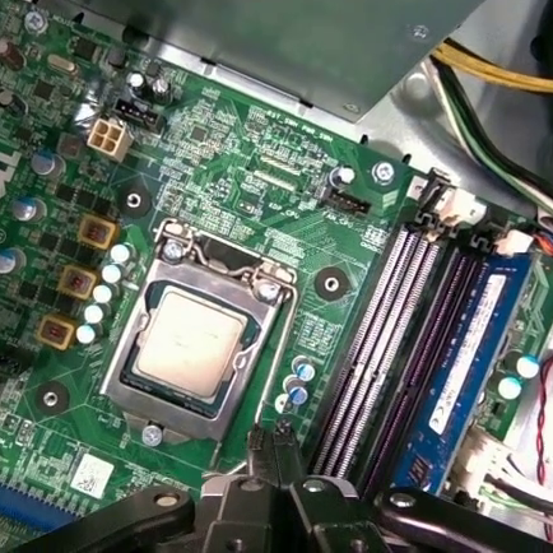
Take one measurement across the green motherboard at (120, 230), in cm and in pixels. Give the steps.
Physical size ≈ 15.9 cm
Endpoints: (12, 488), (187, 72)
Size in the image = sqrt((187 - 12)^2 + (488 - 72)^2) = 451 px
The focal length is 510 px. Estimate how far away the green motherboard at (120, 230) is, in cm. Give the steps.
Distance from the camera = focal length * physical size / size in the image = 510 * 15.9 / 451 = 18.0 cm
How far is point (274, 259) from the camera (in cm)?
17.9
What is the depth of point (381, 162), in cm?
17.8
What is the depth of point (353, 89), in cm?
15.9
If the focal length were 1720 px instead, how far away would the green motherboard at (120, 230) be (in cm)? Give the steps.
Distance from the camera = focal length * physical size / size in the image = 1720 * 15.9 / 451 = 60.6 cm
